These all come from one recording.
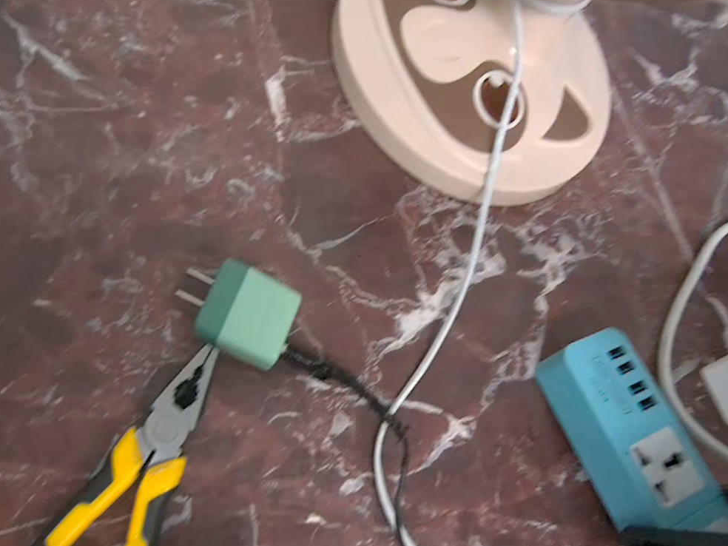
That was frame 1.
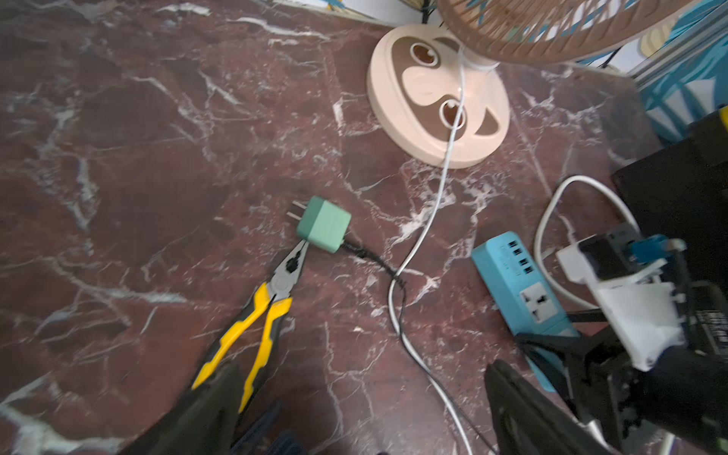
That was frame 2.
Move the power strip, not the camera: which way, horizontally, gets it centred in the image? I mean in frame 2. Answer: left
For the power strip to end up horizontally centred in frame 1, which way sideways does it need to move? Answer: left
